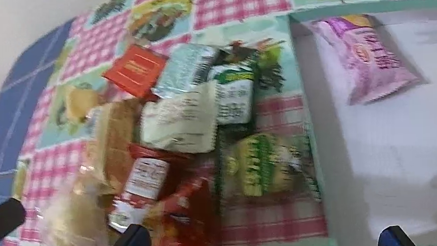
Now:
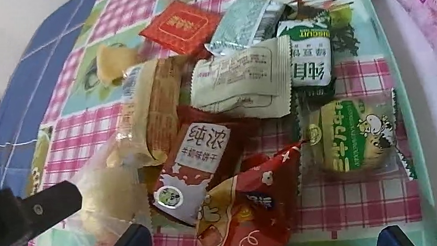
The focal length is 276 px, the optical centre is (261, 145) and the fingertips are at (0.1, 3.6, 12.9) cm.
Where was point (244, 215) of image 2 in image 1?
[171, 232]
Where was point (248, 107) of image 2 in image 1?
[181, 144]
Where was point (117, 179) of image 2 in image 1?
[82, 204]
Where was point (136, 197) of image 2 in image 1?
[96, 219]
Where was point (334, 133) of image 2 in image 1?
[248, 164]
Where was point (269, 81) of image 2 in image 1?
[198, 122]
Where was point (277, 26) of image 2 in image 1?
[209, 71]
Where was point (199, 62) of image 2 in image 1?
[147, 104]
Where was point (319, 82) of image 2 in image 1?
[240, 120]
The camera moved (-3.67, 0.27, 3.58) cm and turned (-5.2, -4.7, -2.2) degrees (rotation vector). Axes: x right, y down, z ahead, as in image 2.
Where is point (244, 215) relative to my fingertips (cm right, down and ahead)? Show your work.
In image 1: (171, 232)
Lens distortion: too large to triangulate
Depth by eye ≈ 13.1 cm
Right of the camera = (x - centre x) · depth / focal length = (244 - 261) · 13.1 / 276 = -0.8 cm
Down from the camera = (y - centre y) · depth / focal length = (215 - 145) · 13.1 / 276 = 3.3 cm
From the fingertips = (right, down, depth) - fingertips = (-0.8, 3.3, 13.1) - (0.1, 3.6, 12.9) = (-0.9, -0.3, 0.2) cm
Would closing now pinch that exact spot? yes
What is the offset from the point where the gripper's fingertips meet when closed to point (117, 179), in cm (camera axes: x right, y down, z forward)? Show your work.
In image 1: (82, 204)
Lens distortion: too large to triangulate
Depth by eye ≈ 16.7 cm
Right of the camera ≈ -9.8 cm
Down from the camera ≈ 2.3 cm
From the fingertips = (right, down, depth) - fingertips = (-9.8, 2.3, 16.7) - (0.1, 3.6, 12.9) = (-9.9, -1.3, 3.8) cm
Would closing now pinch that exact spot? no
